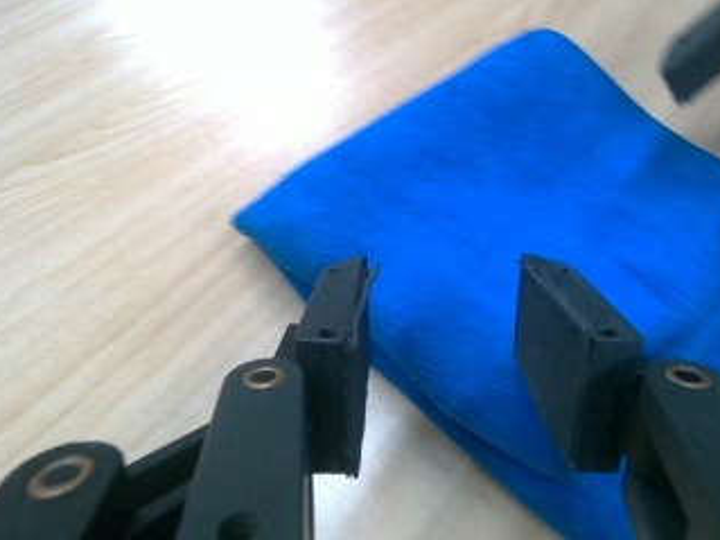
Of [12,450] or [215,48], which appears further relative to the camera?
[215,48]

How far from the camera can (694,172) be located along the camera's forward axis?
17.3 centimetres

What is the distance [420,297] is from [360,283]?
0.052 m

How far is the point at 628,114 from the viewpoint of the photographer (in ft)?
0.613

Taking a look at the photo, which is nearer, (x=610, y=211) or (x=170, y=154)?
(x=610, y=211)

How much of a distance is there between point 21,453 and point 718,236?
23.7 centimetres

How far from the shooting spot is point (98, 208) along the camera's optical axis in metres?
0.208

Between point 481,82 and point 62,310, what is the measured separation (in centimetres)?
17.9

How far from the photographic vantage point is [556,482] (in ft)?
0.335

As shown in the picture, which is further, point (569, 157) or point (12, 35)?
point (12, 35)

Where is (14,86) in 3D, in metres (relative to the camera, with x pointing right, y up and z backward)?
(-0.173, 0.092, -0.257)

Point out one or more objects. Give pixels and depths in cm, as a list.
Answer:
- cloth [545, 168]: 17.8 cm

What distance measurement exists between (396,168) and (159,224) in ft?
0.320

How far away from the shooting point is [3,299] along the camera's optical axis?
187mm

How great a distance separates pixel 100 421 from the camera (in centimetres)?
15.9

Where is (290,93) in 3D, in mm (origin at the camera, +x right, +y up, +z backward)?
(-33, 85, -239)

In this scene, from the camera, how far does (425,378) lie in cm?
12.4

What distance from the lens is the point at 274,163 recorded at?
214 millimetres
